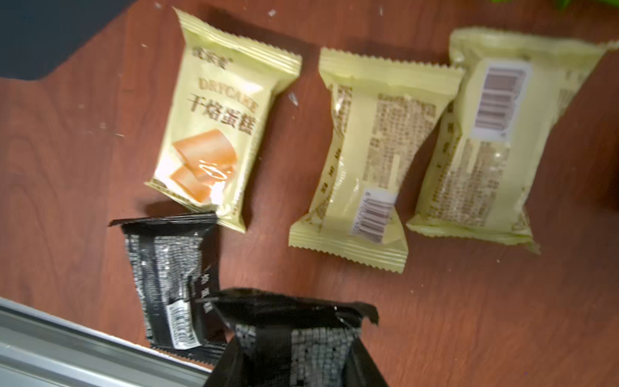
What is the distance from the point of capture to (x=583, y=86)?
0.395 feet

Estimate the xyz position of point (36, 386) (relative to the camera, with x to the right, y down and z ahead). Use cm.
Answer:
(-18.4, 12.2, 16.5)

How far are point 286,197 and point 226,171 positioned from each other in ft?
0.105

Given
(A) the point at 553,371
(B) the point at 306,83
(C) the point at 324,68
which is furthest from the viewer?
(A) the point at 553,371

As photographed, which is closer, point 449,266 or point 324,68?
point 324,68

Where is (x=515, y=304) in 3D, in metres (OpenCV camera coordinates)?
(0.109, 0.055, 0.140)

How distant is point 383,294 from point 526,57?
4.44 inches

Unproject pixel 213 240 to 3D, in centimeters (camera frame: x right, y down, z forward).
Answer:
(-5.0, 2.3, 13.3)

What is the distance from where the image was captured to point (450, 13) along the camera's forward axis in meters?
0.117

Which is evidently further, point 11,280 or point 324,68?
point 11,280

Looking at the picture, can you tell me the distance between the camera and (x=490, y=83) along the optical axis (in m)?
0.103

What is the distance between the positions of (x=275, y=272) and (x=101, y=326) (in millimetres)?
119

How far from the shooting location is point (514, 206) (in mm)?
108

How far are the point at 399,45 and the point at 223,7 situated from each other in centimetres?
8.2

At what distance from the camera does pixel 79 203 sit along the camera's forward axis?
0.144 metres

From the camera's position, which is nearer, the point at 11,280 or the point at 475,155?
the point at 475,155

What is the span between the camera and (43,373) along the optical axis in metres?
0.164

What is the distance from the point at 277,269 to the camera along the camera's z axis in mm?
141

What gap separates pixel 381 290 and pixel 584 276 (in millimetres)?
101

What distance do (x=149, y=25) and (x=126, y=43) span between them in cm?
1.5

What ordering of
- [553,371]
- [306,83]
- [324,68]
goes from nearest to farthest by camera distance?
[324,68], [306,83], [553,371]

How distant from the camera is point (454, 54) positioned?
10.9 cm

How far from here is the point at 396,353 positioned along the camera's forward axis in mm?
148
